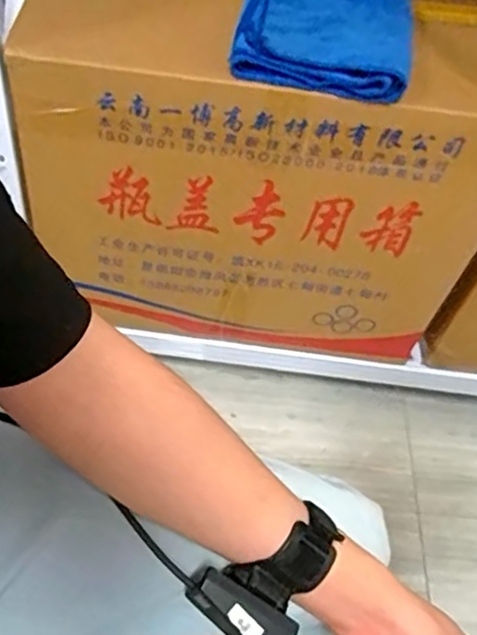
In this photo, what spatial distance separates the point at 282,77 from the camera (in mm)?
714

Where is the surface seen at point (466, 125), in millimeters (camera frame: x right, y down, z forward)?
(233, -196, 737)

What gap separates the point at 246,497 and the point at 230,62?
0.492m

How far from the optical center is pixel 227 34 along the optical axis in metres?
0.764

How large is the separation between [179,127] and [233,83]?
0.078m

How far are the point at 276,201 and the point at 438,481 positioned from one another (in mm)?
594

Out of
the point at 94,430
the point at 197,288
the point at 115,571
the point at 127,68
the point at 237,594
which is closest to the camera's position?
the point at 94,430

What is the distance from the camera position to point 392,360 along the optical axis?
1.104 m

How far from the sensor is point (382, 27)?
0.782m

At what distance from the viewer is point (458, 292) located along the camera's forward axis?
100.1 cm

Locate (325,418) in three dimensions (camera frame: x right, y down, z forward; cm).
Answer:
(14.9, 18.0, 117.6)

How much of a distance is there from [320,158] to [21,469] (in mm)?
504

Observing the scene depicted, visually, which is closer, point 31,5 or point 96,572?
point 96,572

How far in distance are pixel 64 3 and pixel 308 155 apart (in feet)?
1.072

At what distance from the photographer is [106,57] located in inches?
28.29

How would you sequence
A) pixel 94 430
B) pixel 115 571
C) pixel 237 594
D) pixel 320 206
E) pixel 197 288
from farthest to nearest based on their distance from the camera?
pixel 197 288 → pixel 320 206 → pixel 115 571 → pixel 237 594 → pixel 94 430

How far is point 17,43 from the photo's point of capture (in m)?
0.722

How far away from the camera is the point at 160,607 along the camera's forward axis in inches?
18.14

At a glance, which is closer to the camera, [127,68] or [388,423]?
[127,68]

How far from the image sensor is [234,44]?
72.8 cm

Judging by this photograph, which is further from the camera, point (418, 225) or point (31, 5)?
point (418, 225)

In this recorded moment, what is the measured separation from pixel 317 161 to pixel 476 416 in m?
0.675

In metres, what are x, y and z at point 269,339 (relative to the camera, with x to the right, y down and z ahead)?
(0.047, 0.037, 1.073)
